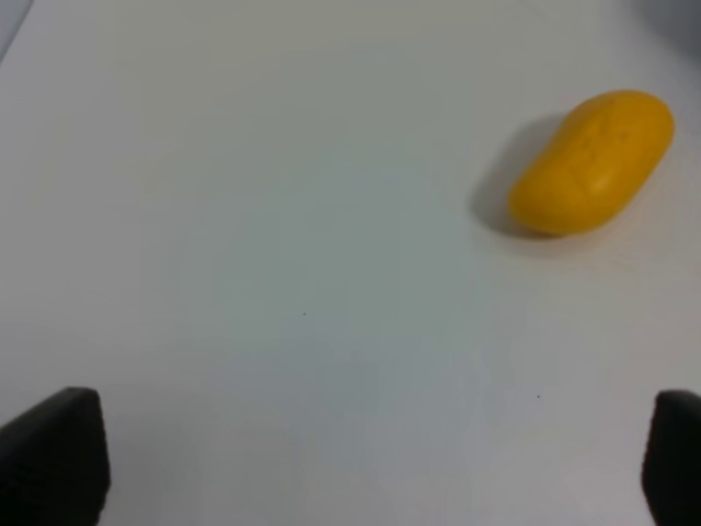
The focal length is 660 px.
range the mango seen at (592, 163) to the point at (590, 283): 0.076m.
measured depth of the point at (643, 423): 0.373m.
the point at (36, 57) depth from viewpoint: 0.493m.
depth at the mango seen at (592, 163): 0.385m.
the point at (664, 402) depth estimate: 0.118m.
depth to the point at (592, 36): 0.495m.
